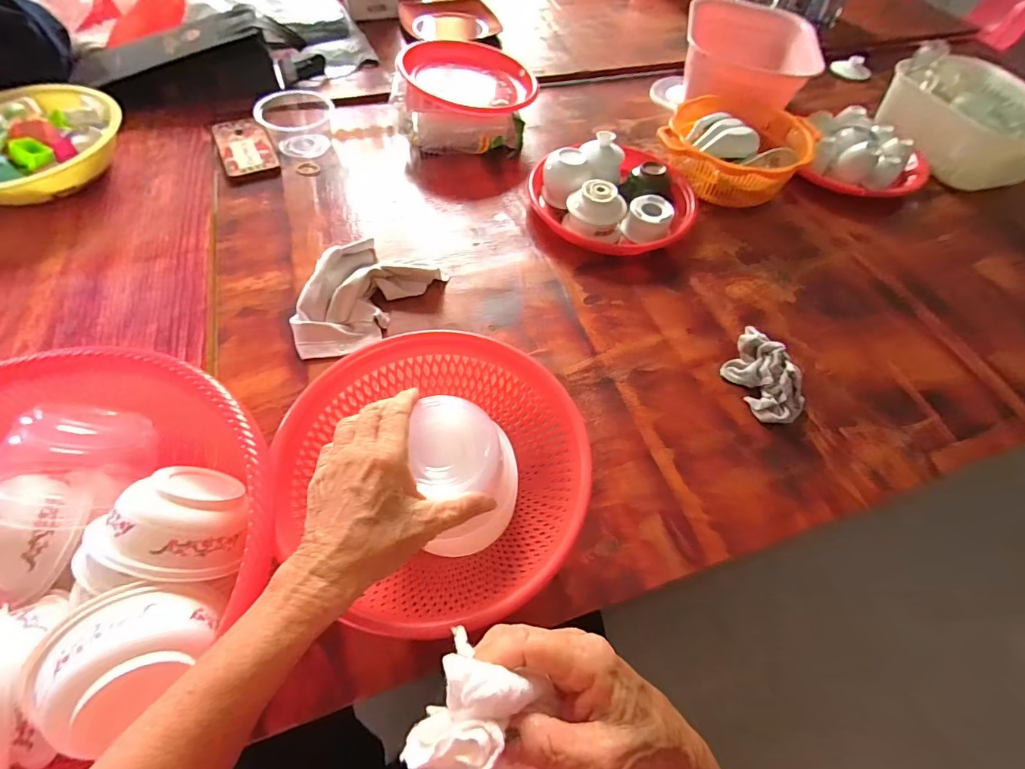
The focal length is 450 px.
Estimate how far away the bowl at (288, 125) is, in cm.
73.2
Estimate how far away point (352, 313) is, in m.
0.533
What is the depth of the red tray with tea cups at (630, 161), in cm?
67.8
